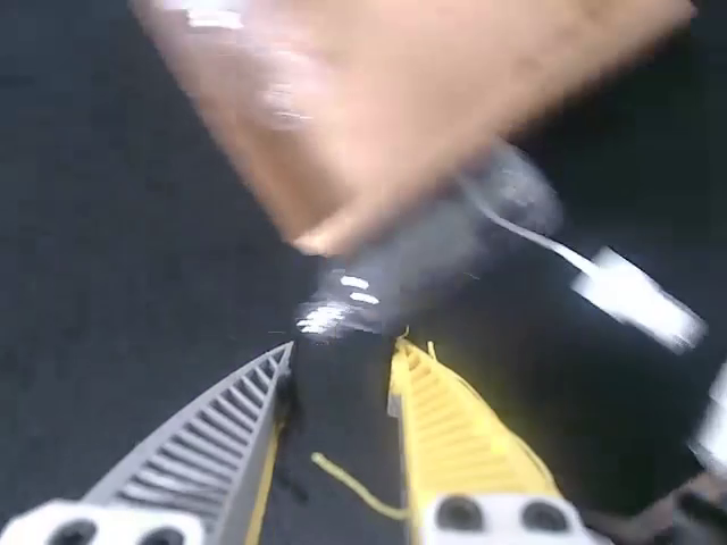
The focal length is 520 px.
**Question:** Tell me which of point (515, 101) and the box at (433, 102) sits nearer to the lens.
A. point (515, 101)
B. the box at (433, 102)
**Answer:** A

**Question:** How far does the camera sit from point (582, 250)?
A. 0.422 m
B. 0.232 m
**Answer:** B

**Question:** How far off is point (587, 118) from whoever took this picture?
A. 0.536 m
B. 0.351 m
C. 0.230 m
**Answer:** C

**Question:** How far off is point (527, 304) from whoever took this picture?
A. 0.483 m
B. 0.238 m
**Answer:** B

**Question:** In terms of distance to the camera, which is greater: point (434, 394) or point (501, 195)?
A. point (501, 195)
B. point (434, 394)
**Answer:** A

